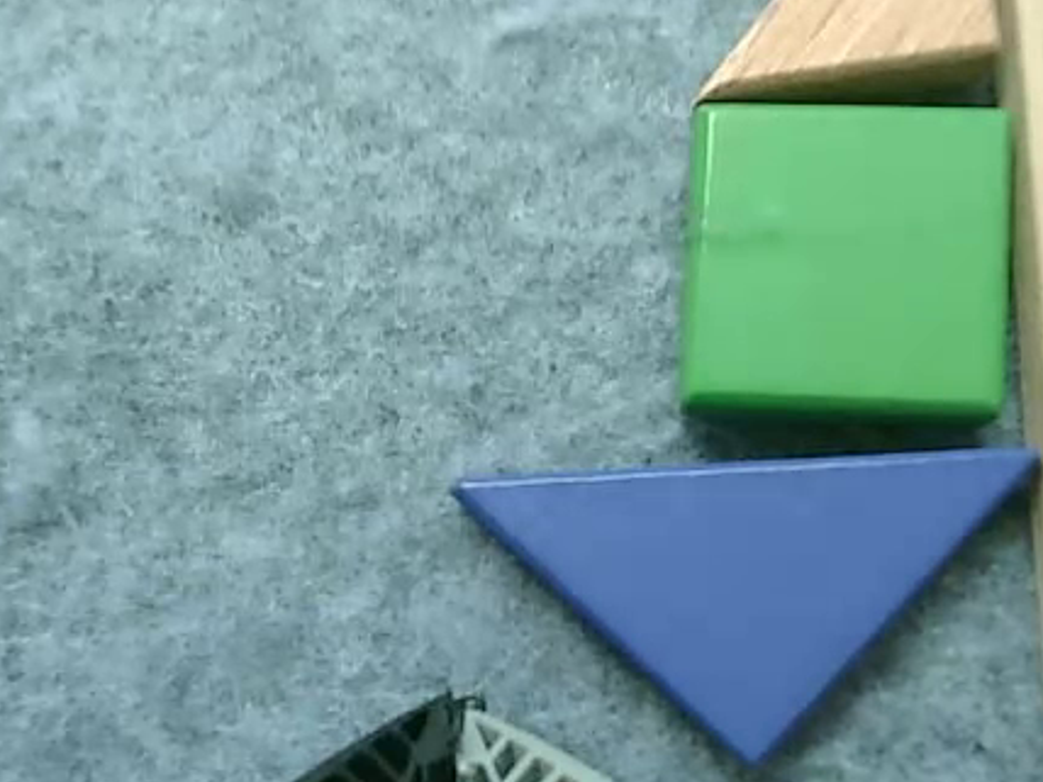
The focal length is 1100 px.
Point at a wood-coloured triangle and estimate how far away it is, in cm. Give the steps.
Location: (880, 40)
Opposite edges: (744, 36), (995, 28)
Apparent size = sqrt((995 - 744)**2 + (36 - 28)**2) = 251 px
Real size ~ 2.6 cm
Depth = focal length * real size / apparent size = 1100 * 2.6 / 251 = 11.4 cm
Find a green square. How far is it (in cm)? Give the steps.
Location: (849, 257)
Opposite edges: (684, 262), (1010, 267)
Apparent size = sqrt((1010 - 684)**2 + (267 - 262)**2) = 326 px
Real size ~ 3.4 cm
Depth = focal length * real size / apparent size = 1100 * 3.4 / 326 = 11.5 cm
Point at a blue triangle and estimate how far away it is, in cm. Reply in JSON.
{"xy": [759, 559], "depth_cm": 11.6}
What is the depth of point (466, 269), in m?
0.131
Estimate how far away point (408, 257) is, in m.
0.131
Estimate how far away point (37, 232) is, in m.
0.134
